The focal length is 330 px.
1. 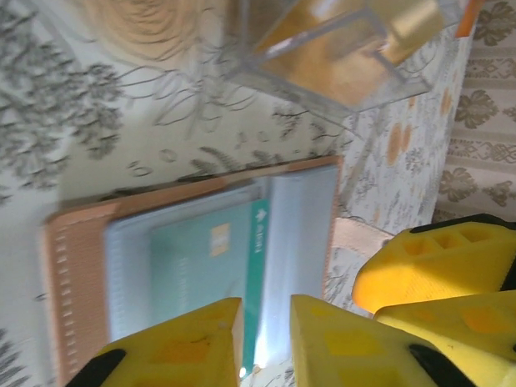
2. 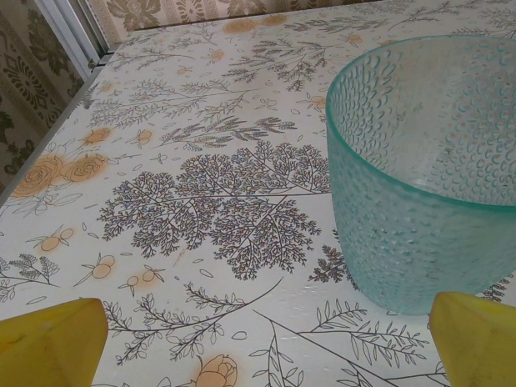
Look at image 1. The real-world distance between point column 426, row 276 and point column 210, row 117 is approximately 9.8 centimetres.
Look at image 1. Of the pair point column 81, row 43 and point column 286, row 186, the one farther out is point column 286, row 186.
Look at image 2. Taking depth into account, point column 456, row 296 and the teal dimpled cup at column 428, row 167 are 7.7 centimetres apart.
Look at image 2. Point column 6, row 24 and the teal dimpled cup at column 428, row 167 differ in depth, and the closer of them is the teal dimpled cup at column 428, row 167.
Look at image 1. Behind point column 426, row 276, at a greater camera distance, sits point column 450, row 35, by 25.4 centimetres.
